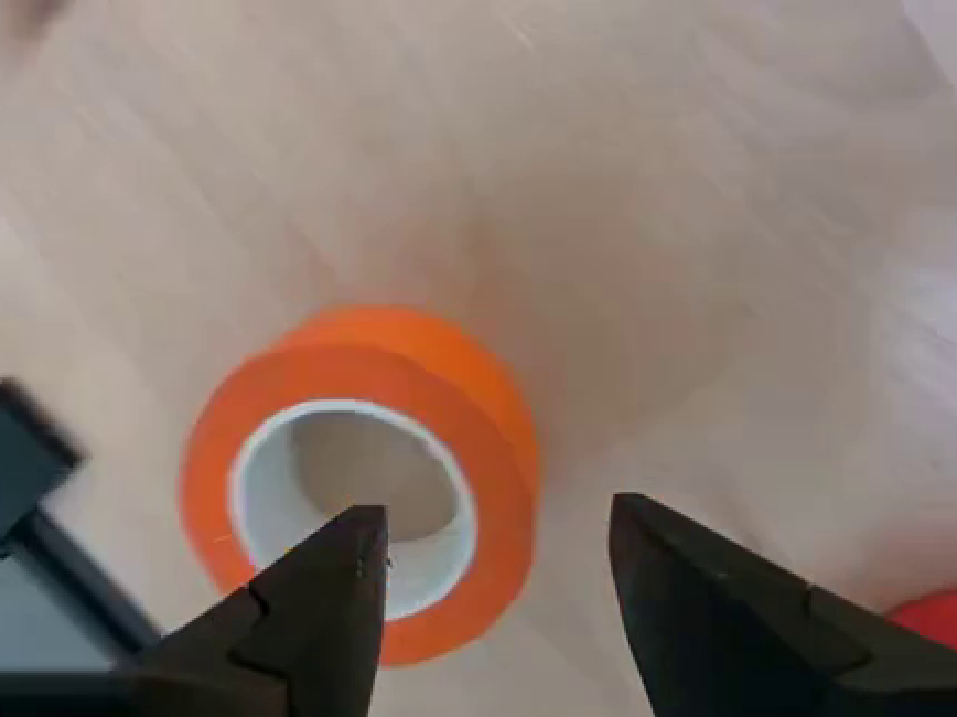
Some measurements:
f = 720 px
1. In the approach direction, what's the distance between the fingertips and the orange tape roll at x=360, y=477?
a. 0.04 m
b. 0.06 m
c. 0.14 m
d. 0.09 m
a
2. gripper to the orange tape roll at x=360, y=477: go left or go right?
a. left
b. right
a
